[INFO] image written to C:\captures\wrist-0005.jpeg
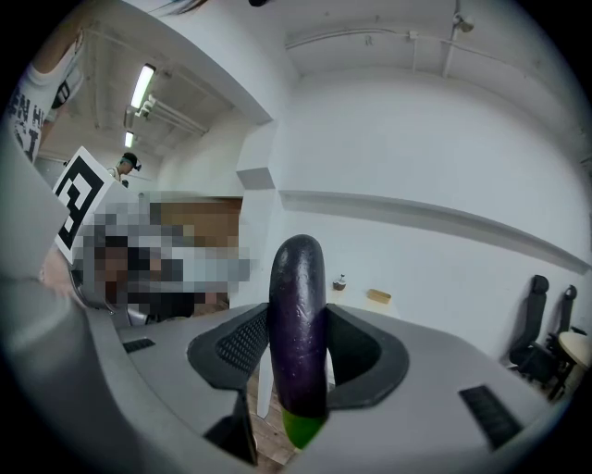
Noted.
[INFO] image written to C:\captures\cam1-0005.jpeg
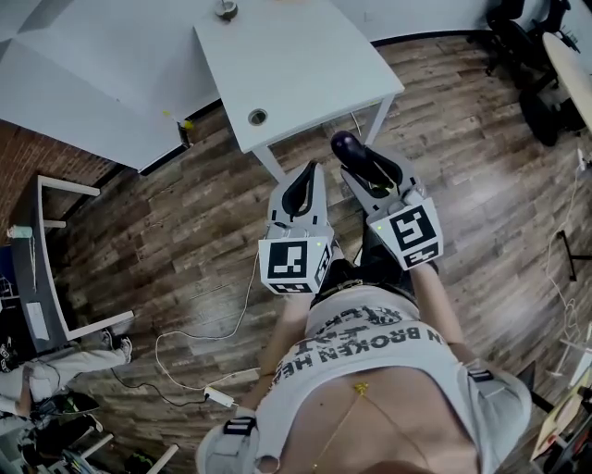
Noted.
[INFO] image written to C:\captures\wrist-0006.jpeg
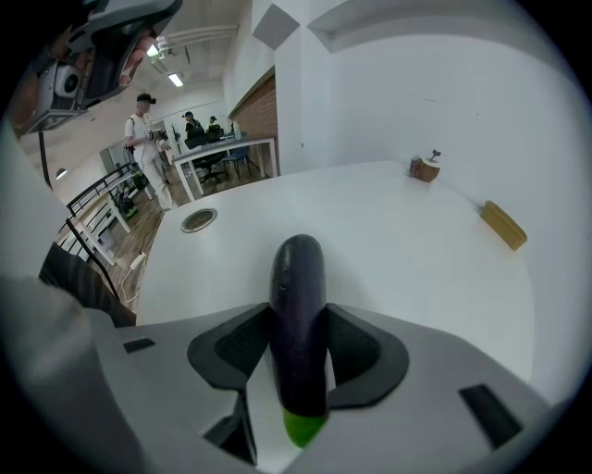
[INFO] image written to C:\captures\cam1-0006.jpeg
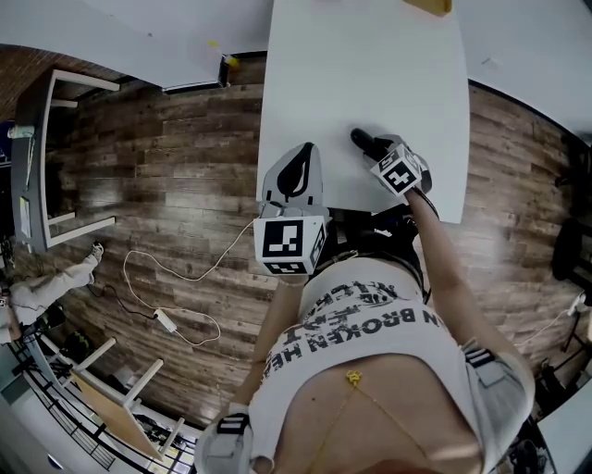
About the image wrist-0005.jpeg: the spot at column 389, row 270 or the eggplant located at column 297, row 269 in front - The eggplant located at column 297, row 269.
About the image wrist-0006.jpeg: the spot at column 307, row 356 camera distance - 7.6 cm.
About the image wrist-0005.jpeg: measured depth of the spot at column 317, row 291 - 9.9 cm.
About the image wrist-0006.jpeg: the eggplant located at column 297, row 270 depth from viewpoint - 10.2 cm.
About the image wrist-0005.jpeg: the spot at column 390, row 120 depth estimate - 86.7 cm.
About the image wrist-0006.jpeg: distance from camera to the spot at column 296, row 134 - 81.1 cm.
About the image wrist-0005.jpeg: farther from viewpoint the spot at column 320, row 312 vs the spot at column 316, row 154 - The spot at column 316, row 154.
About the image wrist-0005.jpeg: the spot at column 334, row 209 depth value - 121.5 cm.
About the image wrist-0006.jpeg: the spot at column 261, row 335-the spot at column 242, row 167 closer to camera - The spot at column 261, row 335.
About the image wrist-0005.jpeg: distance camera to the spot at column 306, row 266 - 10.4 cm.
